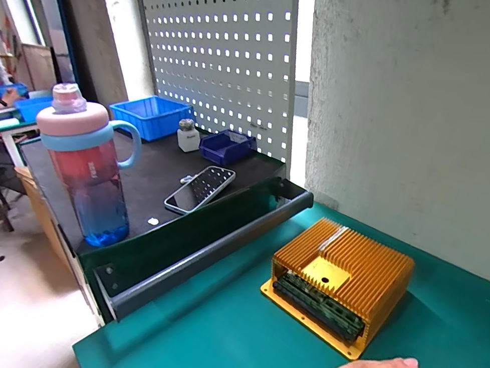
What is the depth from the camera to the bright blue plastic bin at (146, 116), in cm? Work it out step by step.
Edge pixels: (115, 119), (188, 105)
Actual span across the line of sight ≈ 25.3 cm
Span in pixels = √((188 − 115)² + (119 − 105)²) = 74 px
Focal length ≈ 300 px
Distance = focal length × actual span ÷ span in pixels = 300 × 25.3 ÷ 74 = 102.6 cm
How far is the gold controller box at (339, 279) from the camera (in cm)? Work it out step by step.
Edge pixels: (274, 253), (379, 329)
Actual span across the line of sight ≈ 22.5 cm
Span in pixels = √((379 − 274)² + (329 − 253)²) = 130 px
Distance = focal length × actual span ÷ span in pixels = 300 × 22.5 ÷ 130 = 51.9 cm
